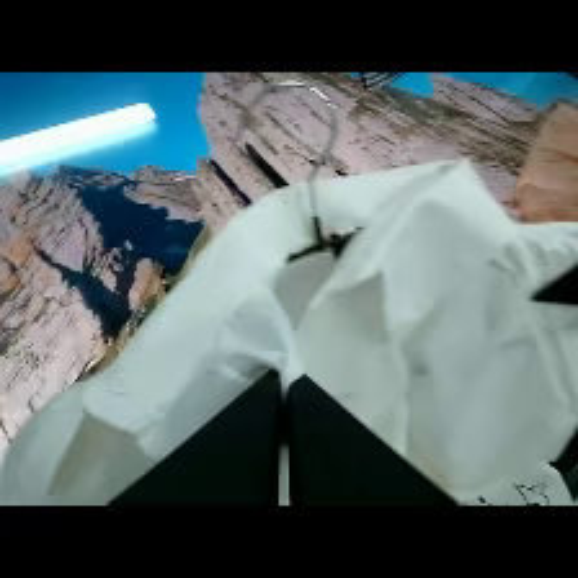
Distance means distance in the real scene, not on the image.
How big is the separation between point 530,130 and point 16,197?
0.715 metres

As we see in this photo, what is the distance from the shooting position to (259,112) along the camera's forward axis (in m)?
0.861

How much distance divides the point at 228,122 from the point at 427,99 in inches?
12.17

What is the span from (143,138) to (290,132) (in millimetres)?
197

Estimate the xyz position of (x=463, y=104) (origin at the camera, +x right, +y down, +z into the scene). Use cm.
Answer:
(29.0, -29.0, 93.1)

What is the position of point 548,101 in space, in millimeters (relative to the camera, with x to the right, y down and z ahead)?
(432, -304, 963)

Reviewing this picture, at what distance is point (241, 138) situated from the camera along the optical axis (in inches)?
32.42

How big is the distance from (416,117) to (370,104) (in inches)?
2.74

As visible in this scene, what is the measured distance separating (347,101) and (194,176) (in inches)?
10.84

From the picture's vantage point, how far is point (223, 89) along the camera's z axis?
34.69 inches

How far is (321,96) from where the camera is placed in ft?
2.885

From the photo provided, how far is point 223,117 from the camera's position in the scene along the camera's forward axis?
84.4cm

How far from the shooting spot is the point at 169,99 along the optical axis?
0.851m

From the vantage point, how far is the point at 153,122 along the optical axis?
2.686 ft

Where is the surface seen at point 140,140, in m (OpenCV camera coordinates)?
(-0.166, -0.202, 0.795)

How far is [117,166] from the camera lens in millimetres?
762

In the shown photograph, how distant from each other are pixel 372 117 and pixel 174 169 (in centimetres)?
30.4

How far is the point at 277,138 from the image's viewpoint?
32.83 inches
